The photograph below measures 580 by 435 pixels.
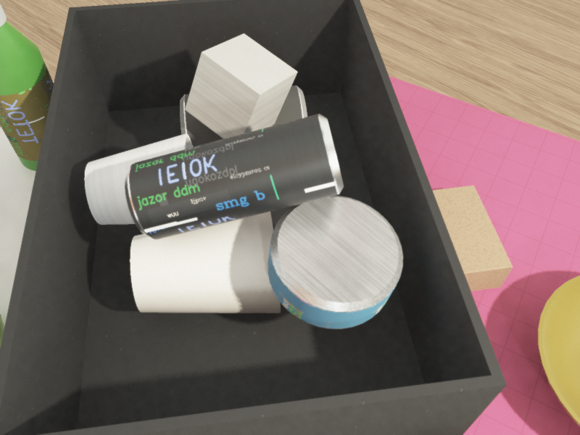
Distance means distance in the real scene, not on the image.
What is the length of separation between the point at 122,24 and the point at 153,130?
0.350 feet

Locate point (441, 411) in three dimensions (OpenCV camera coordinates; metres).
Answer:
(0.083, 0.107, 0.301)

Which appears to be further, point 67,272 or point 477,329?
point 67,272

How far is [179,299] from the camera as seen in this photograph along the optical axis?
384 mm

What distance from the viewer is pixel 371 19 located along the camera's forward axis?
2.252 m

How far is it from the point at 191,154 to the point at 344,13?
10.30 inches

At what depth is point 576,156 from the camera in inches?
21.41

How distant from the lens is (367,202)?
1.650 ft

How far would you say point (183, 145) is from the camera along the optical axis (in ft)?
1.302

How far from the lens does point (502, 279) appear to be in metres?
0.441

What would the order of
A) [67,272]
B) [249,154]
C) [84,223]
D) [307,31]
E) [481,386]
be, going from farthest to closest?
[307,31]
[84,223]
[67,272]
[249,154]
[481,386]

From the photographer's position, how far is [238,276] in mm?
377

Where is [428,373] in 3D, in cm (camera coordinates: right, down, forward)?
(9.8, 11.1, 38.8)

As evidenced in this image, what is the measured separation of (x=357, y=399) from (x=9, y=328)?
7.48 inches

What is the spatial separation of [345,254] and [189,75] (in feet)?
0.993

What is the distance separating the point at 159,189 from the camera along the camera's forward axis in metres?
0.337

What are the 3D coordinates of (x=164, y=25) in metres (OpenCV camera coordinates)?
(-0.116, -0.178, 0.506)

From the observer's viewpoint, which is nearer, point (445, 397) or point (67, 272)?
point (445, 397)

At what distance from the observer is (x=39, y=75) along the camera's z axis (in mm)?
463

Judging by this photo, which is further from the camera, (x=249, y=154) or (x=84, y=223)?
(x=84, y=223)

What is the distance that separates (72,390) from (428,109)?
433mm

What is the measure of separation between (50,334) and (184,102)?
224 millimetres

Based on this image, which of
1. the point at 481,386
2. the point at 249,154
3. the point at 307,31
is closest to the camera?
the point at 481,386
